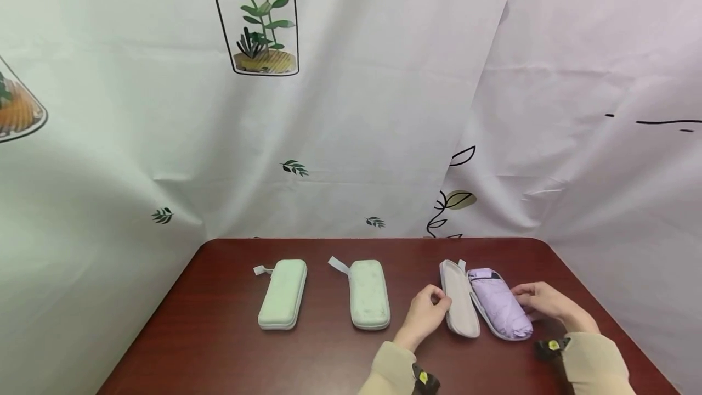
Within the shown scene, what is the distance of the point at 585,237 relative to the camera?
597 millimetres

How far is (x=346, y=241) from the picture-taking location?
2.499 ft

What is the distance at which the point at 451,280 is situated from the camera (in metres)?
0.592

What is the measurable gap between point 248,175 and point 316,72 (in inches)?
11.57

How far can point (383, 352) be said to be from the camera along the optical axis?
0.420m

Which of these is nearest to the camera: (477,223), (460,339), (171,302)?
(460,339)

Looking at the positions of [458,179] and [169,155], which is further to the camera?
[458,179]

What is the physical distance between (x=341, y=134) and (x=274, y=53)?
0.628 feet

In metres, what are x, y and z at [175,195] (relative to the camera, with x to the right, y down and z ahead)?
(-0.423, -0.006, 0.590)

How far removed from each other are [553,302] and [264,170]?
65.3cm

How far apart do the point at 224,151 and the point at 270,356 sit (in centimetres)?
45.7

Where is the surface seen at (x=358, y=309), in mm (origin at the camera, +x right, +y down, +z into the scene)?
(5, 252, 517)

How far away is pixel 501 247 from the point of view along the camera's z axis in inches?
28.88

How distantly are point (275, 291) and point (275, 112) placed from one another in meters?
0.407

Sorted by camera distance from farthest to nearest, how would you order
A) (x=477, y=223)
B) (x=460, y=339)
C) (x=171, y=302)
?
(x=477, y=223) → (x=171, y=302) → (x=460, y=339)

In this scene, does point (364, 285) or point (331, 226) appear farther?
point (331, 226)

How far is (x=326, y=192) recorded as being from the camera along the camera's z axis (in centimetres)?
63.2

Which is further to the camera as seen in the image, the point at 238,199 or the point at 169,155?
the point at 238,199

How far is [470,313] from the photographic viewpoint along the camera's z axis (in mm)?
539

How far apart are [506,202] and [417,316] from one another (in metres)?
0.418

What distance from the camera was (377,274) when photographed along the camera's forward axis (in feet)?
1.929

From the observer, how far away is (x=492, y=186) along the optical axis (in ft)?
2.103

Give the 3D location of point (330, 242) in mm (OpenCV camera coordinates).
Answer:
(-77, 148, 758)
